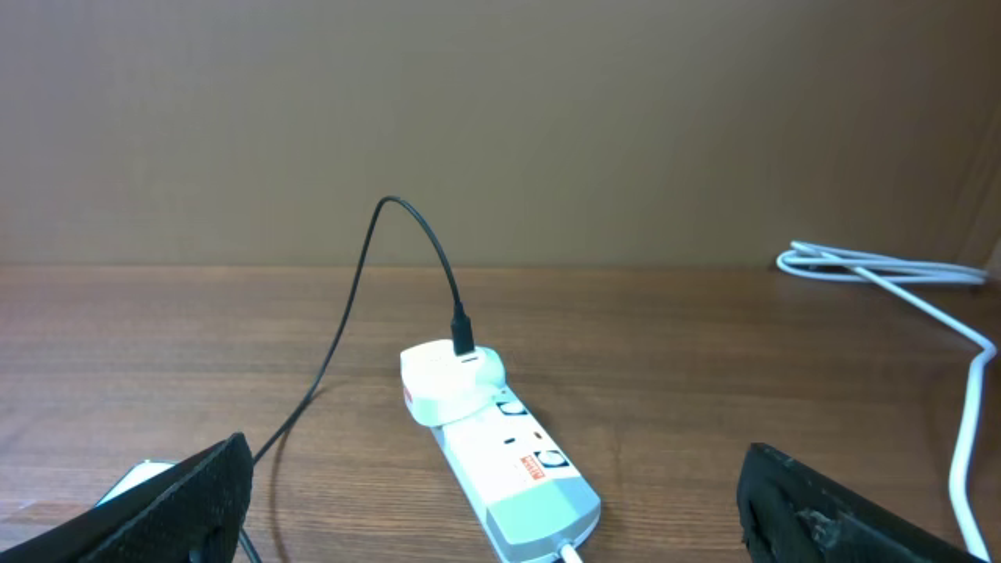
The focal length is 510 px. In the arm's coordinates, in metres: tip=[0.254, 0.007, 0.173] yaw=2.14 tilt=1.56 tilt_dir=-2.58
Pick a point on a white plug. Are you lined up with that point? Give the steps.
White plug: pixel (454, 383)
Going straight down, the gripper lands: below the picture
Gap right in the picture ~ -0.029 m
Gap up in the picture ~ 0.206 m
Picture right, in the arm's axes = (cos(yaw), sin(yaw)) = (cos(2.14), sin(2.14)) = (-0.539, 0.842)
Picture up, in the arm's axes = (-sin(yaw), cos(yaw)) = (-0.842, -0.539)
Move = gap right * picture right + gap up * picture up = -0.029 * (-0.539, 0.842) + 0.206 * (-0.842, -0.539) = (-0.158, -0.135) m
Goal = tip + move = (0.254, 0.007) + (-0.158, -0.135) = (0.096, -0.128) m
Distance to move = sqrt((-0.158)**2 + (-0.135)**2) = 0.208 m
Lined up (within 0.02 m)? 0.208 >= 0.02, so no
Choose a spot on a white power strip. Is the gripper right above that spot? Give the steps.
White power strip: pixel (534, 499)
Going straight down, the gripper lands: below the picture
Gap right in the picture ~ 0.019 m
Gap up in the picture ~ 0.136 m
Picture right, in the arm's axes = (cos(yaw), sin(yaw)) = (cos(2.14), sin(2.14)) = (-0.539, 0.842)
Picture up, in the arm's axes = (-sin(yaw), cos(yaw)) = (-0.842, -0.539)
Move = gap right * picture right + gap up * picture up = 0.019 * (-0.539, 0.842) + 0.136 * (-0.842, -0.539) = (-0.125, -0.057) m
Goal = tip + move = (0.254, 0.007) + (-0.125, -0.057) = (0.129, -0.050) m
Distance to move = sqrt((-0.125)**2 + (-0.057)**2) = 0.137 m
Lined up (within 0.02 m)? 0.137 >= 0.02, so no
